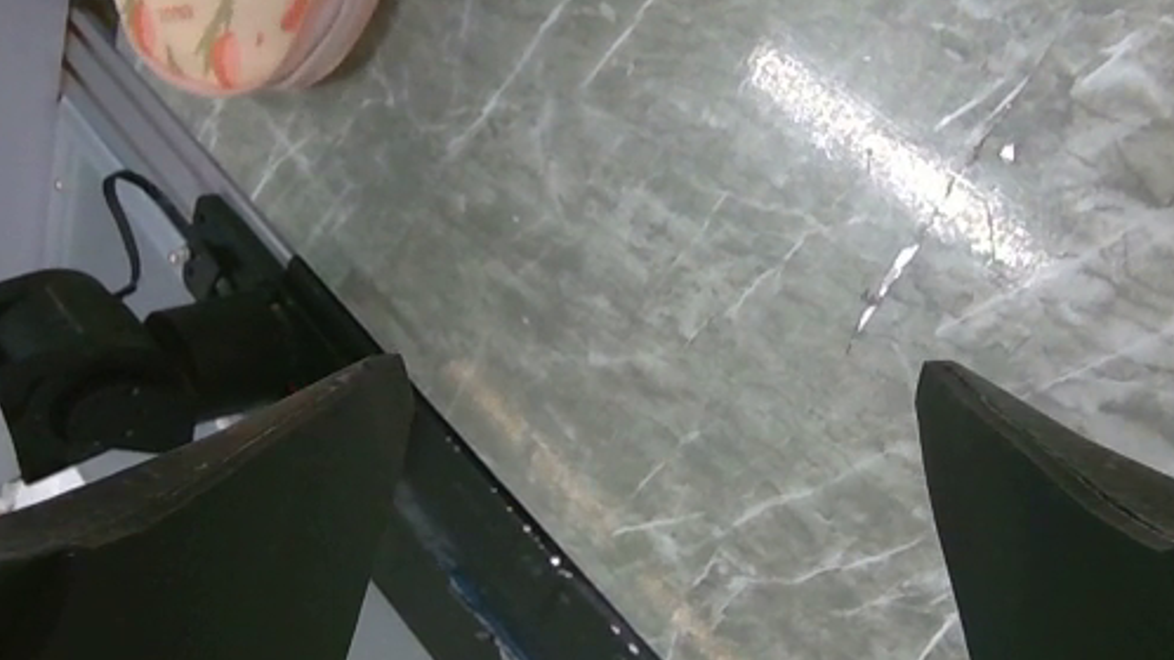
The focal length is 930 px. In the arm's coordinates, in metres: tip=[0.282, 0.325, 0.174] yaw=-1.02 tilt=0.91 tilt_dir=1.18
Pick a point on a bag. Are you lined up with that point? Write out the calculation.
Bag: pixel (272, 8)
Spot straight below the gripper: (1002, 249)
Error right in the image ≈ -0.323 m
Error up in the image ≈ 0.084 m
Image right, in the arm's axes = (cos(yaw), sin(yaw)) = (cos(-1.02), sin(-1.02)) = (0.523, -0.852)
Image up, in the arm's axes = (-sin(yaw), cos(yaw)) = (0.852, 0.523)
Move = error right × image right + error up × image up = -0.323 × (0.523, -0.852) + 0.084 × (0.852, 0.523) = (-0.097, 0.319) m
Target = tip + move = (0.282, 0.325) + (-0.097, 0.319) = (0.185, 0.644) m
Distance to move = √((-0.097)² + 0.319²) = 0.333 m
Lined up (within 0.02 m)? 0.333 ≥ 0.02, so no
